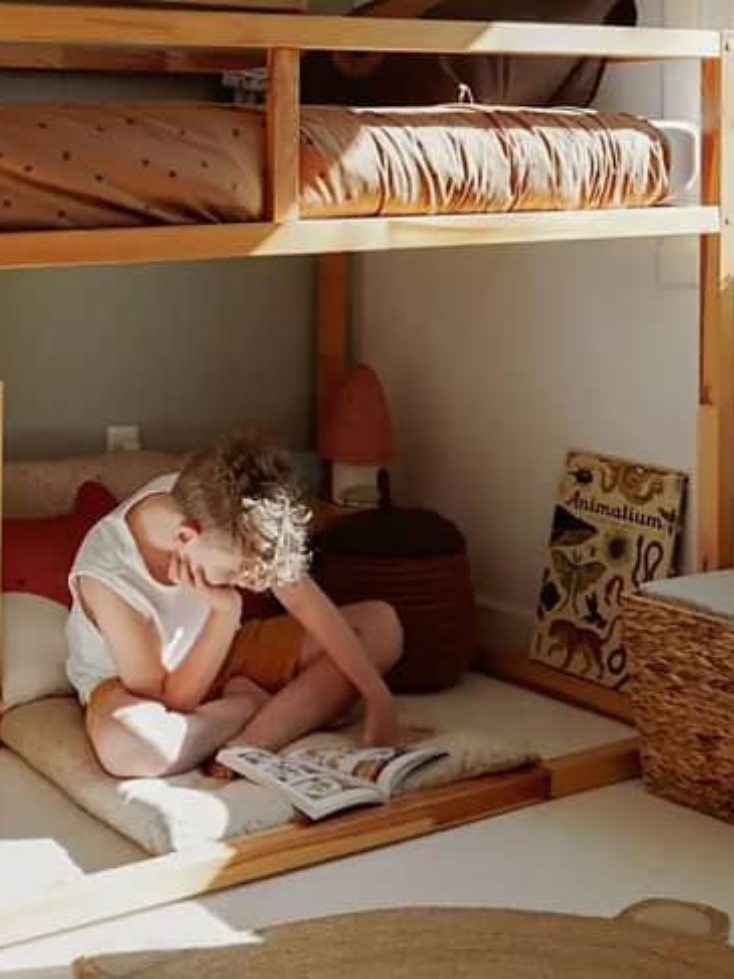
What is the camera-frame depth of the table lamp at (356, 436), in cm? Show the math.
Edges: (357, 362), (356, 510)
Physical size parallel to the image plane ≈ 30.4 cm
Size in the image = sqrt((357 - 356)^2 + (510 - 362)^2) = 148 px
Focal length ≈ 1880 px
Depth = focal length * physical size / size in the image = 1880 * 30.4 / 148 = 386.2 cm
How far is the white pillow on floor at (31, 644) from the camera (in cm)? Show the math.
Edges: (26, 593), (26, 703)
Physical size parallel to the image plane ≈ 19.7 cm
Size in the image = 703 - 593 = 110 px
Depth = focal length * physical size / size in the image = 1880 * 19.7 / 110 = 336.7 cm
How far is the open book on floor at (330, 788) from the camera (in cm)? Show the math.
Edges: (214, 759), (443, 757)
Physical size parallel to the image plane ≈ 35.7 cm
Size in the image = sqrt((443 - 214)^2 + (759 - 757)^2) = 229 px
Depth = focal length * physical size / size in the image = 1880 * 35.7 / 229 = 293.1 cm
